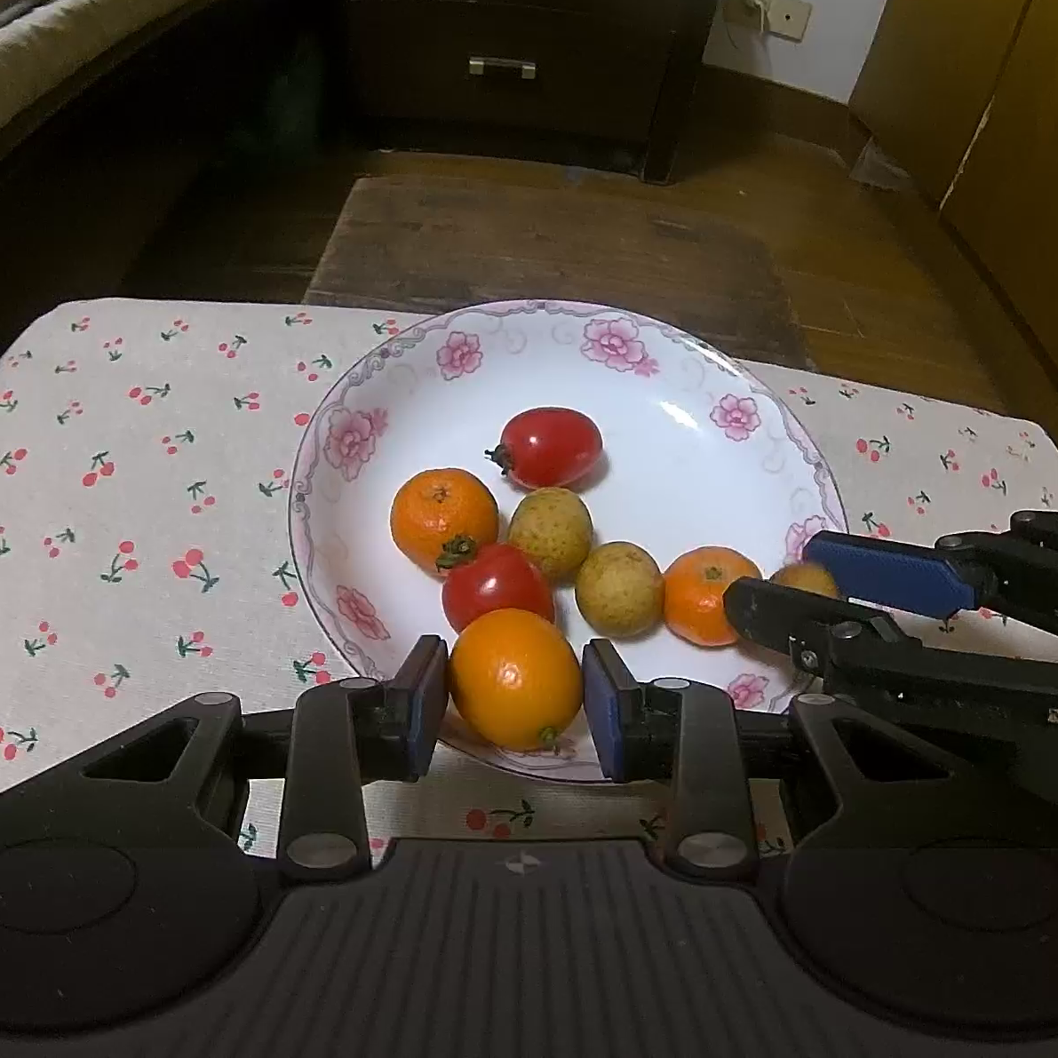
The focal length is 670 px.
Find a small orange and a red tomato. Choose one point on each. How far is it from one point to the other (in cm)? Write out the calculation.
Small orange: at (706, 597), depth: about 19.5 cm
Red tomato: at (497, 585), depth: about 17.7 cm
Gap across the image: about 6.3 cm
Depth gap = 19.5 - 17.7 = 1.8 cm
Straight-line distance = sqrt(gap across the image^2 + depth gap^2) = sqrt(6.3^2 + 1.8^2) = 6.6 cm
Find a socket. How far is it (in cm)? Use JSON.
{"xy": [768, 8], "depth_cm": 96.6}
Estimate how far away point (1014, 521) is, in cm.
15.4
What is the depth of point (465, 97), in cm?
83.0
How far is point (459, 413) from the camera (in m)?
0.25
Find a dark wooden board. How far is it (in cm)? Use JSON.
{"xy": [551, 242], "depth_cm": 36.9}
